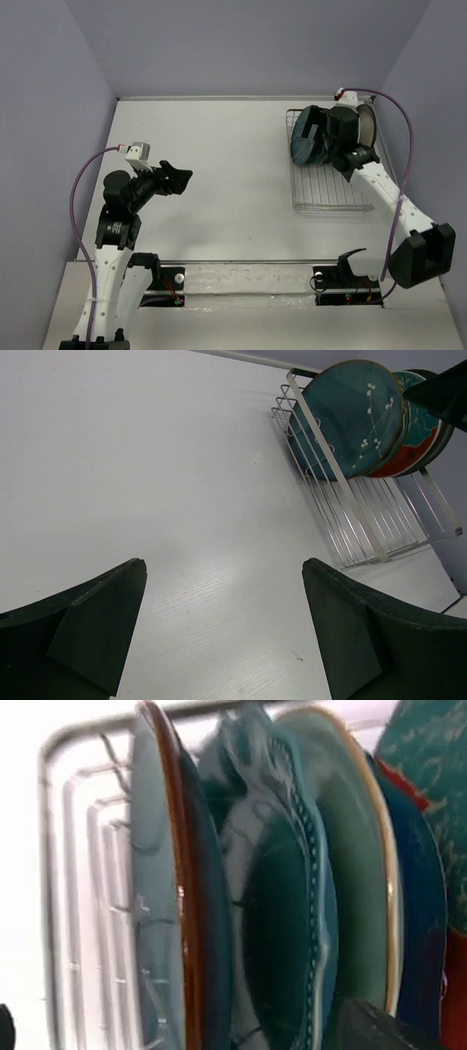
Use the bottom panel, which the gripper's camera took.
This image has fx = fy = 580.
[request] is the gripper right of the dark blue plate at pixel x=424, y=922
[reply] nope
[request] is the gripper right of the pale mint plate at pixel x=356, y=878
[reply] nope
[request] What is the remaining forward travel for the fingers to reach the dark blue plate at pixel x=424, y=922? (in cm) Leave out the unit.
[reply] 8.1
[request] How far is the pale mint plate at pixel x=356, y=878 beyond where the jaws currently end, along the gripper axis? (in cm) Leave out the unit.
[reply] 7.2
